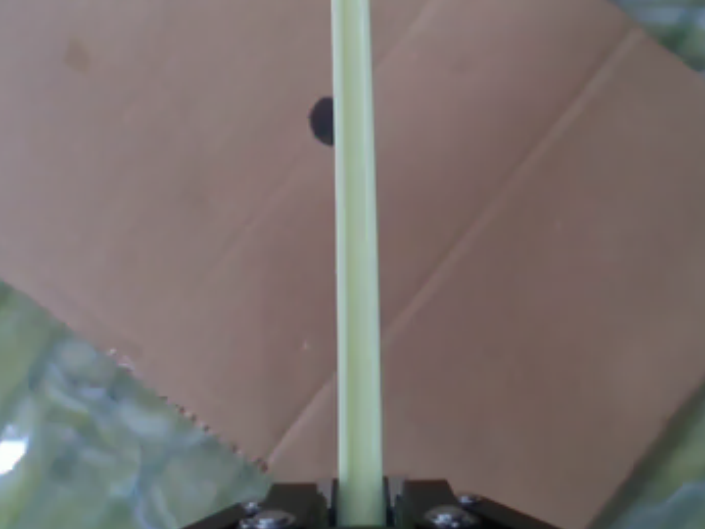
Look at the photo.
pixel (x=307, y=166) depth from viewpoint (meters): 0.461
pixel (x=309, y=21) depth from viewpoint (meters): 0.454
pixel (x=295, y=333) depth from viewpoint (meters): 0.470
